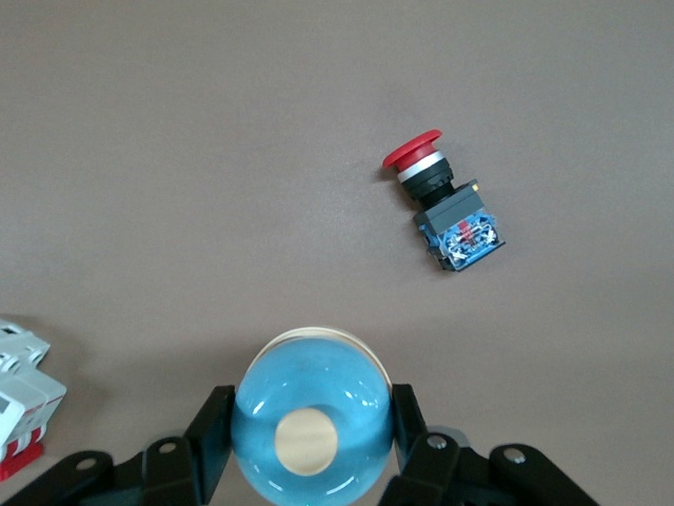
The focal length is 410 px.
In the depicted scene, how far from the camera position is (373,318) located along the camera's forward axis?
0.252 m

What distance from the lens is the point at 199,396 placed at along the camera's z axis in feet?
0.810

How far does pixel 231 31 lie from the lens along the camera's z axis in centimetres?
25.3

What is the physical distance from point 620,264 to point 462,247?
0.116m

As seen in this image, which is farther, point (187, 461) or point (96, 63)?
point (96, 63)

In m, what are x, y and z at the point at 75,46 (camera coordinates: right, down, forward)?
(-0.163, -0.128, 0.249)

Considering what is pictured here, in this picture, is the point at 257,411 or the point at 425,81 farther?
the point at 425,81

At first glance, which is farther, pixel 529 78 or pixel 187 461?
pixel 529 78

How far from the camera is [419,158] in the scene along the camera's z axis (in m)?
0.225

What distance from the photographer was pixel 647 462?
0.256m

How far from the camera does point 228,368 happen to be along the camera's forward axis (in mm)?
248

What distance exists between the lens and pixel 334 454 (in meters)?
0.130

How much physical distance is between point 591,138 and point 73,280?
336mm

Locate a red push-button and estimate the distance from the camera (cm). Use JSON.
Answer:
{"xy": [444, 202], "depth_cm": 22.6}

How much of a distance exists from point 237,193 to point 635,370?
0.903ft

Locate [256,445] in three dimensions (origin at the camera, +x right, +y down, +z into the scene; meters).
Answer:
(-0.028, 0.064, 0.136)

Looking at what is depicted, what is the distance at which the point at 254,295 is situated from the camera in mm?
250
